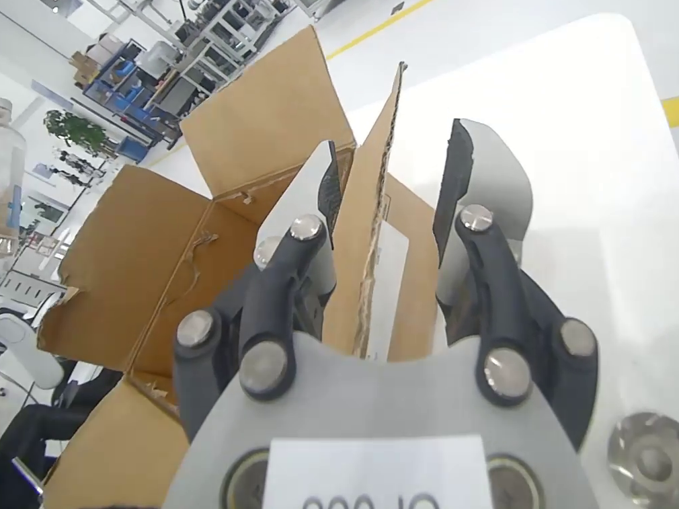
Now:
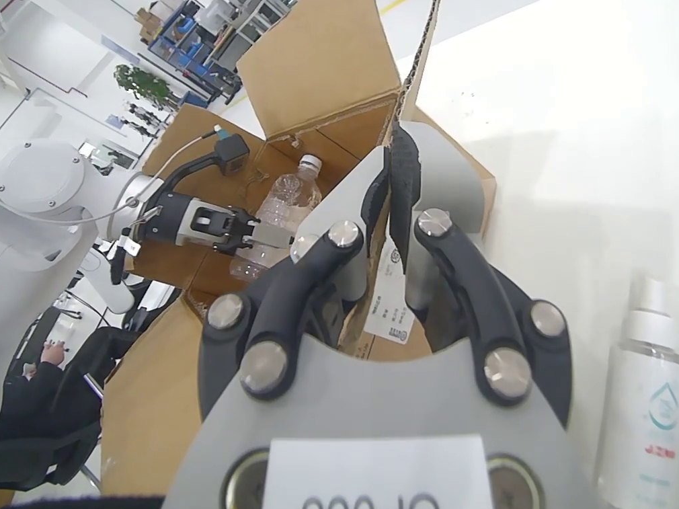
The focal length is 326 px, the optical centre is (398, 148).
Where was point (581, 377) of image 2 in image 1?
hidden
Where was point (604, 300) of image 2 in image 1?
hidden
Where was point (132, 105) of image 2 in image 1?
[63, 152]
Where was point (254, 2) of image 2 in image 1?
[199, 45]
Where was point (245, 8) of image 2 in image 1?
[190, 51]
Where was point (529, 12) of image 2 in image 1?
[428, 87]
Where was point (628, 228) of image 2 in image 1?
hidden
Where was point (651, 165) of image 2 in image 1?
hidden
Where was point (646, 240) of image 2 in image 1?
hidden
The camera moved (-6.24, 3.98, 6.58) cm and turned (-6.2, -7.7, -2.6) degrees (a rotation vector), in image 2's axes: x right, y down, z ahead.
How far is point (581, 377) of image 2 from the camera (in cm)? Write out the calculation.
Same point in image 1: hidden, so can't triangulate
Estimated depth ≈ 22.2 cm
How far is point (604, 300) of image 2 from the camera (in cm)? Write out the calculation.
Same point in image 1: hidden, so can't triangulate
Estimated depth ≈ 23.7 cm
